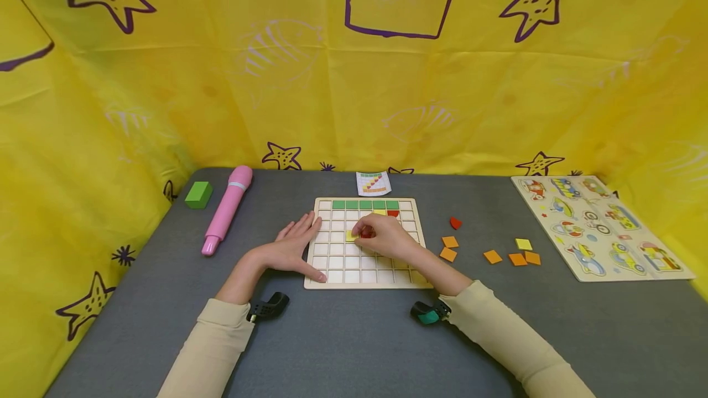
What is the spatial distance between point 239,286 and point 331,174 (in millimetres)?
350

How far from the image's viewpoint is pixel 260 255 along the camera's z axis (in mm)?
405

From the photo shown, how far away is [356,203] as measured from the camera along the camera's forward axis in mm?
572

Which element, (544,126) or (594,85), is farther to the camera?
(544,126)

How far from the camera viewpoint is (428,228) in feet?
1.751

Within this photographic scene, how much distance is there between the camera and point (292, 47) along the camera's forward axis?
17.13 inches

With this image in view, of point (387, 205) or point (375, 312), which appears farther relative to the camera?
point (387, 205)

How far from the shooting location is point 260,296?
0.422 m

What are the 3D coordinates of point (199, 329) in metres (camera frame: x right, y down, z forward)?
(-0.202, 0.186, 0.328)

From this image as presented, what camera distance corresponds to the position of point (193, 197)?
53.5 centimetres

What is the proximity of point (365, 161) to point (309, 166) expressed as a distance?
0.140 meters

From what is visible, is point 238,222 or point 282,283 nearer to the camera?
point 282,283

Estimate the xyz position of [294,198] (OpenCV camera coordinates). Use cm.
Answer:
(-14.3, 0.1, 57.7)

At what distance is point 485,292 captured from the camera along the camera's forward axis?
0.363m

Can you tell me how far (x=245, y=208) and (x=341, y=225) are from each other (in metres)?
0.213

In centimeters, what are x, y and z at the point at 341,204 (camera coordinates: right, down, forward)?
(-3.6, 1.5, 56.9)

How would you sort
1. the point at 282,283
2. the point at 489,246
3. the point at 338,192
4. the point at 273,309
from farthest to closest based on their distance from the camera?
the point at 338,192 > the point at 489,246 > the point at 282,283 > the point at 273,309

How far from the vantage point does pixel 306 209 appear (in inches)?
21.70

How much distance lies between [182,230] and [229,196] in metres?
0.115

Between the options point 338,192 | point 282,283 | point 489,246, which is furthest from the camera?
point 338,192

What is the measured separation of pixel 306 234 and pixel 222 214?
0.562 feet

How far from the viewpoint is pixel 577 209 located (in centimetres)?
58.1

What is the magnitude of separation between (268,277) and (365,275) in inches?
6.59
